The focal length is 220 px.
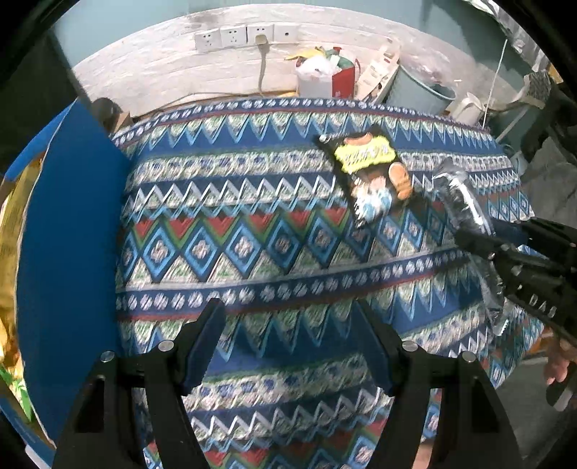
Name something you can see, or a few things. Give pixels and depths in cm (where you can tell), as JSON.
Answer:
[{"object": "tall blue box", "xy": [72, 252]}, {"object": "yellow label", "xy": [368, 154], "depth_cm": 19.5}]

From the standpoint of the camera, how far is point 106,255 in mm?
148

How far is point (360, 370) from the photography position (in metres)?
0.161

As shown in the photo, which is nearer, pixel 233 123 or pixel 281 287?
pixel 281 287

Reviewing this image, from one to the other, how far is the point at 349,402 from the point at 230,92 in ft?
3.088

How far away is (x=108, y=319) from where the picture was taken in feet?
0.440

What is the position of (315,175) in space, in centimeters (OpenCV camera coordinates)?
(2.8, -6.8, 21.5)

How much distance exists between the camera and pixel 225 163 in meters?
0.204

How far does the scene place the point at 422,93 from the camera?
1.606 feet

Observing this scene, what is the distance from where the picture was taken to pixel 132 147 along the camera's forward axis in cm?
19.8

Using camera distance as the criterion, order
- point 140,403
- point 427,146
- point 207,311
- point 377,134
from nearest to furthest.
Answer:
point 207,311, point 140,403, point 377,134, point 427,146

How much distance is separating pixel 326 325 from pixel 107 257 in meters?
0.203

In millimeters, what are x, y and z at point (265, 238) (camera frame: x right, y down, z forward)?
(-19, -4, 191)

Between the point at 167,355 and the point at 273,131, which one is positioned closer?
the point at 167,355

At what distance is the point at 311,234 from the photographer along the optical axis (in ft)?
0.652

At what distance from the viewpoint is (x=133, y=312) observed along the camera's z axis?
0.142m

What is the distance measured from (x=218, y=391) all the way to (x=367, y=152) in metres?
0.251

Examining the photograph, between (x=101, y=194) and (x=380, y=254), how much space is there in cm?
27.2
